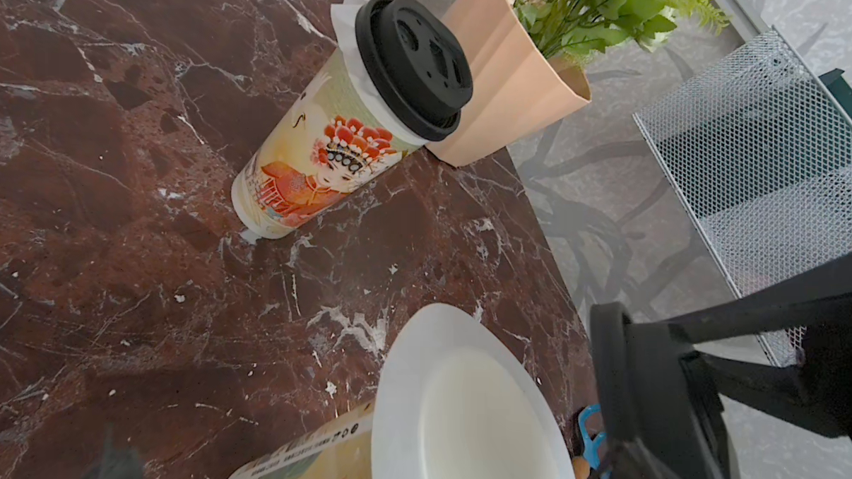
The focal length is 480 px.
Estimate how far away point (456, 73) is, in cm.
30.2
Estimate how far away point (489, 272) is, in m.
0.604
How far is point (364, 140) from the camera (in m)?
0.287
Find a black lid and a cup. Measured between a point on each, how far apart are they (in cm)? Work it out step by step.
Black lid: pixel (409, 48), depth: about 26.2 cm
Cup: pixel (391, 89), depth: about 25.8 cm
Gap in the image plane: about 2.4 cm
Depth gap = 26.2 - 25.8 = 0.4 cm
Straight-line distance = sqrt(gap in the image plane^2 + depth gap^2) = sqrt(2.4^2 + 0.4^2) = 2.4 cm
